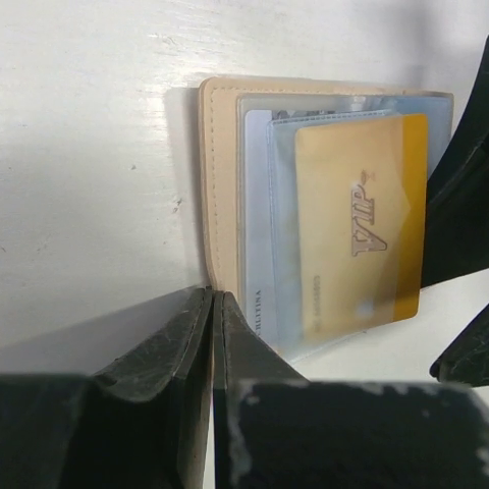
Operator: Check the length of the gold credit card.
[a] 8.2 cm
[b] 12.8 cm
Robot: a
